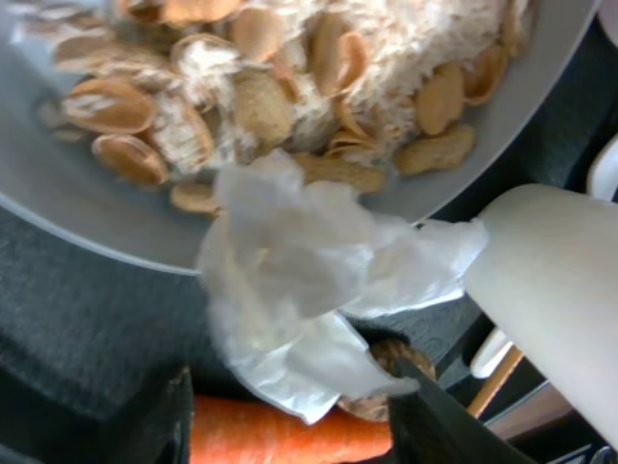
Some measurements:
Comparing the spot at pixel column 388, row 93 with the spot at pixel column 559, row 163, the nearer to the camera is the spot at pixel column 388, row 93.
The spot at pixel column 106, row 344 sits 138 mm from the camera.
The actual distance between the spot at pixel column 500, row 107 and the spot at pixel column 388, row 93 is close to 43 mm.
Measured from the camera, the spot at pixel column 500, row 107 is 139 mm away.
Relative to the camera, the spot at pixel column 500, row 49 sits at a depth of 135 mm.
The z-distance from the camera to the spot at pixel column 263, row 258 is 87 mm.
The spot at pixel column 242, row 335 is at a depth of 86 mm.
